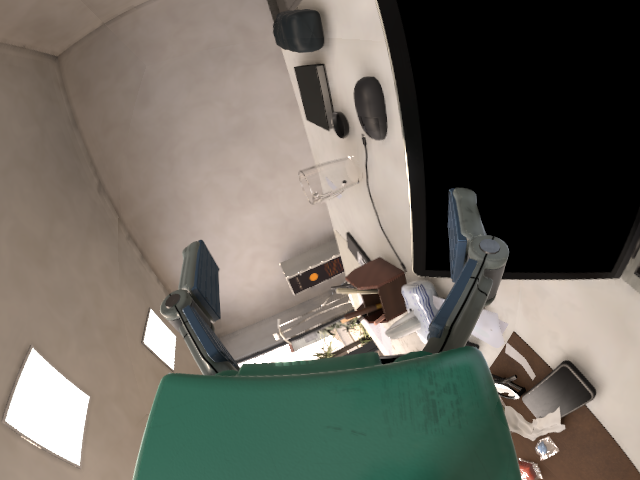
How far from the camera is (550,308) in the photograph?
0.214m

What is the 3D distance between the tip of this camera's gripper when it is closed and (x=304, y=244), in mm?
3667

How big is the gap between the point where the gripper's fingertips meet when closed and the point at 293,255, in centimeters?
370.6

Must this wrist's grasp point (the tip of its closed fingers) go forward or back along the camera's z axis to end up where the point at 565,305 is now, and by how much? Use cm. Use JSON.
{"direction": "forward", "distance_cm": 6.4}

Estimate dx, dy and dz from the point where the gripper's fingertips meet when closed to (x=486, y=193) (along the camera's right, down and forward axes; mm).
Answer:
(100, -25, 6)

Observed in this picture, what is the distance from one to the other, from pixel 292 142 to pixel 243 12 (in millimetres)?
1817

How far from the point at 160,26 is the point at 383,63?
323.6 cm

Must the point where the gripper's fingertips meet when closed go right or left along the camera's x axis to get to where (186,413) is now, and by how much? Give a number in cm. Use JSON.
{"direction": "left", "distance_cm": 2.9}

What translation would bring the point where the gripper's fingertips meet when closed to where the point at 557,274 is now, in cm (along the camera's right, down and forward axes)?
(18.6, 3.1, 1.3)

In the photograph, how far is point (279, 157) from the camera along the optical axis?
3085 millimetres

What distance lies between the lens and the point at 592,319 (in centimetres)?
15.3

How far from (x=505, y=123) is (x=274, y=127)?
3144mm

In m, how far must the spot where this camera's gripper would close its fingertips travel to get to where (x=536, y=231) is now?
0.145

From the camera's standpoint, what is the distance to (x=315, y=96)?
1.909ft

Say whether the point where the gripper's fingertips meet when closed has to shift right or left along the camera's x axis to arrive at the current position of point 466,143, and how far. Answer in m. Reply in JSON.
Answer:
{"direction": "right", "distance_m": 0.080}

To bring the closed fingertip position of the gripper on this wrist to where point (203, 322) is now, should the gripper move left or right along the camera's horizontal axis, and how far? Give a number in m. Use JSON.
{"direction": "left", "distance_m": 0.045}

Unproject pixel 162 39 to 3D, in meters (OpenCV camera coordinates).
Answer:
(-1.788, -2.276, 1.893)

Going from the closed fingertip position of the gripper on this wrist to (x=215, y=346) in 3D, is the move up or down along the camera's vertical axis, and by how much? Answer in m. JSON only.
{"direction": "down", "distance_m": 0.037}

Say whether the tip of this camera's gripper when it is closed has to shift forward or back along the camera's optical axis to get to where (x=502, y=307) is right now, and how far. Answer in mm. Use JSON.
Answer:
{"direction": "forward", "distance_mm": 177}

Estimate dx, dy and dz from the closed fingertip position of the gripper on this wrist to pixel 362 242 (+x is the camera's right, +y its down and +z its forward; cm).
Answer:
(13.3, 1.2, 68.4)
